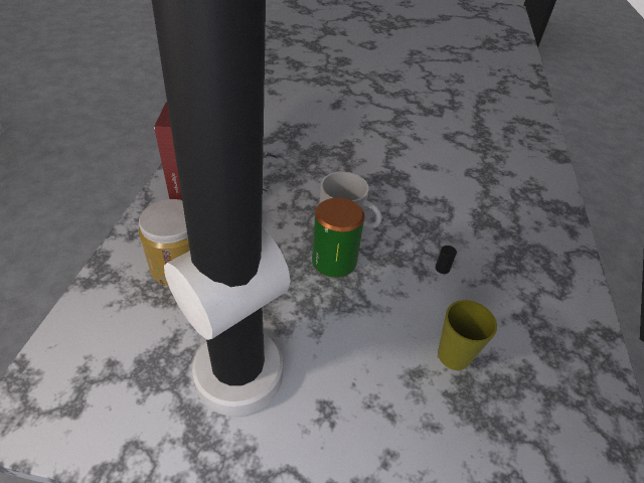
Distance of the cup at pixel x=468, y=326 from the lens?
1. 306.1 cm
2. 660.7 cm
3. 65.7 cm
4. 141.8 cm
3
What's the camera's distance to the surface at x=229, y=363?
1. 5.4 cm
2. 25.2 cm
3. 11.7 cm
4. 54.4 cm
4
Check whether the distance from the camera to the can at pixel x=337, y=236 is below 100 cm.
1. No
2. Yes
2
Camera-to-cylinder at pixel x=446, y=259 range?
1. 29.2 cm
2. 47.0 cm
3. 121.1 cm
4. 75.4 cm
4
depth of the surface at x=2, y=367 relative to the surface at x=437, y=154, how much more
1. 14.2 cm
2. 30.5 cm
2
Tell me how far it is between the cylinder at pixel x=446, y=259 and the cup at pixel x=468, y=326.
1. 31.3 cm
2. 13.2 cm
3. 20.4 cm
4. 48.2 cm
2
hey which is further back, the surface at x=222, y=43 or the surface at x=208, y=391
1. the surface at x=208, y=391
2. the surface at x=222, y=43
1
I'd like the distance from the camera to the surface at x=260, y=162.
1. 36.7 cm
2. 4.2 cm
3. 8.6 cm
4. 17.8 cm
1
